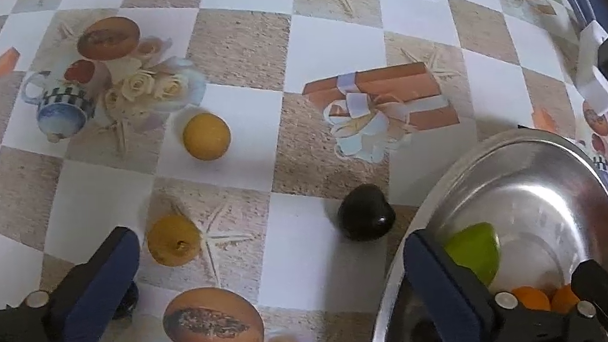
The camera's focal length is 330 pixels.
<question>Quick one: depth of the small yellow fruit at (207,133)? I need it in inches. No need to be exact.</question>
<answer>7 in</answer>
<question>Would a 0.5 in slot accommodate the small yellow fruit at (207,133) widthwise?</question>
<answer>no</answer>
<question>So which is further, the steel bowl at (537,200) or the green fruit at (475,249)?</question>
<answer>the steel bowl</answer>
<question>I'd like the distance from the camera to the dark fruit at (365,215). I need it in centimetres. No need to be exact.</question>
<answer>15 cm</answer>
